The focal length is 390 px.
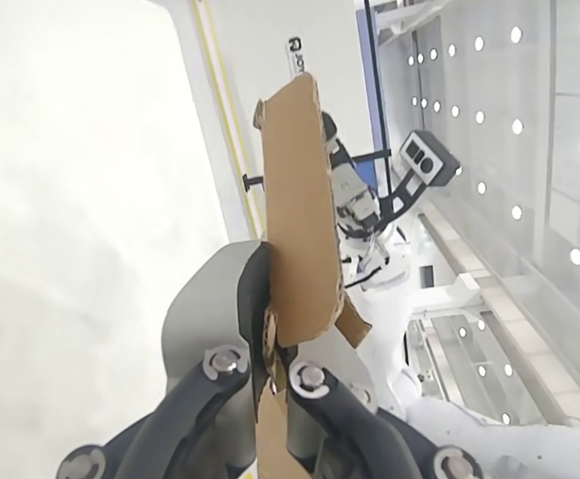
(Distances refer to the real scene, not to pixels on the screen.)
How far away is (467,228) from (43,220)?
7.77 metres

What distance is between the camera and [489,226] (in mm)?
6771

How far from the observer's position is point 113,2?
1.480 feet

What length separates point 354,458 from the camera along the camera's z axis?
0.07 m

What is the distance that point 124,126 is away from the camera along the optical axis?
437mm

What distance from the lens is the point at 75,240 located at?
32.6 centimetres

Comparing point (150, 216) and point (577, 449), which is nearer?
point (150, 216)

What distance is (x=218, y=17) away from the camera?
2.83 m

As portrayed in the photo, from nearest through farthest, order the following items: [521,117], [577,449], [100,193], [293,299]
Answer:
[293,299], [100,193], [577,449], [521,117]

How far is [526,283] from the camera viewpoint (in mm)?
5911

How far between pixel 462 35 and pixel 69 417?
7.88 m

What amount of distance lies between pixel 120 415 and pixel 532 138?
21.982 feet

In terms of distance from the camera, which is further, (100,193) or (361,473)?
(100,193)

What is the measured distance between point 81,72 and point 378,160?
285.2cm

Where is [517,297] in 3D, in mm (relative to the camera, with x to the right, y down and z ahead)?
(3547, 897, 6009)

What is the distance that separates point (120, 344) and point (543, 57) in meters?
6.67

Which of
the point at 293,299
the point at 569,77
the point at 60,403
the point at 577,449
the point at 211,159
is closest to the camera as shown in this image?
the point at 293,299

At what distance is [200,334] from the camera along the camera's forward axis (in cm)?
9.7

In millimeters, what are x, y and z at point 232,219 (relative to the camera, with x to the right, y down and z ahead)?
(-413, -143, 2798)

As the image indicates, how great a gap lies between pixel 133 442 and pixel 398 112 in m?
7.35

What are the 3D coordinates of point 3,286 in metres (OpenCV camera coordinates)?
(-0.193, 0.031, 0.245)

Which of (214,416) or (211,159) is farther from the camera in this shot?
(211,159)

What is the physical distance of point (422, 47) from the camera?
6.85 meters
